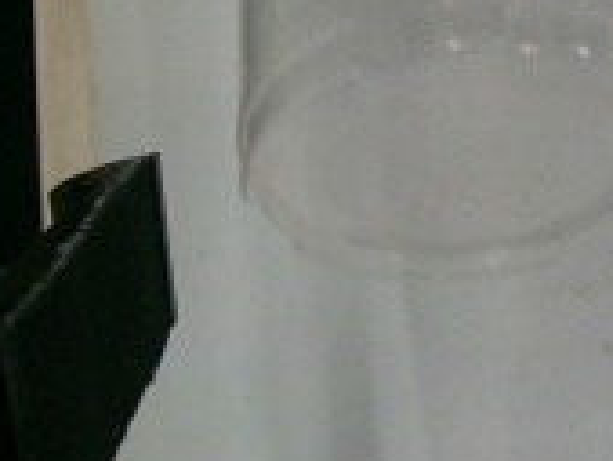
Operator: Compare the depth of the spot at (190, 259) and the spot at (56, 379). Which is farther?
Robot: spot at (190, 259)
Operator: How far away does the spot at (103, 19) sit from the point where this was shot, in cm? Digits only.
Robot: 21.1
Operator: Could you estimate how far the spot at (299, 419) is from the camera, in cm? Digits only.
Robot: 19.0
Operator: Does the spot at (132, 212) or the spot at (288, 375) sit farther from the camera?
Robot: spot at (288, 375)
Operator: The spot at (190, 259) from the spot at (132, 212), distance, in cm? Digits only.
Robot: 10.4
